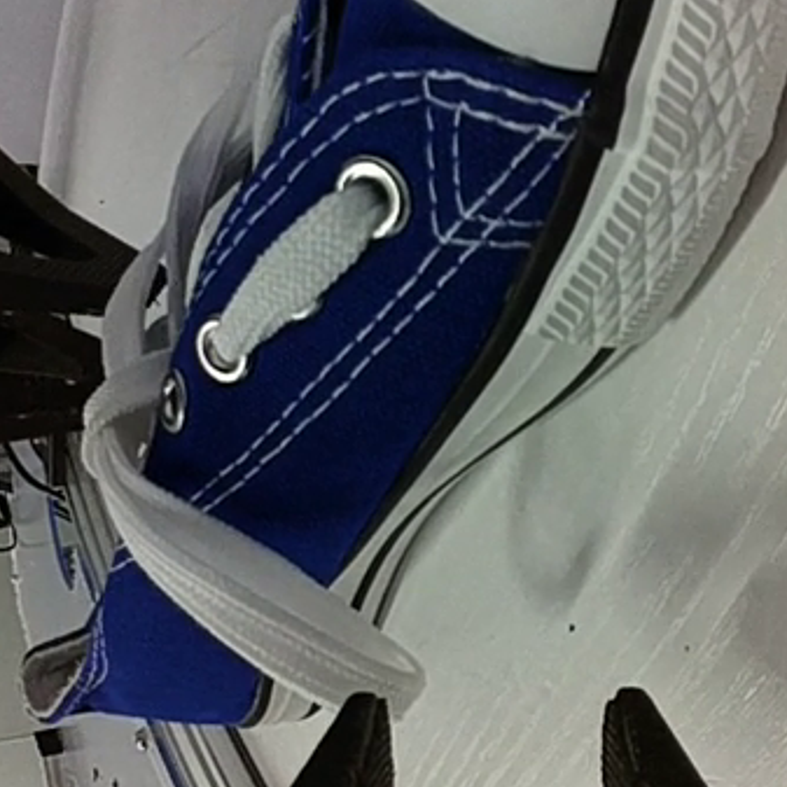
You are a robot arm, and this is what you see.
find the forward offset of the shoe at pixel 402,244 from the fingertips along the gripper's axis I'd say 2.3 centimetres.
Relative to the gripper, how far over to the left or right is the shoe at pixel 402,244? 1.3 centimetres left, roughly.
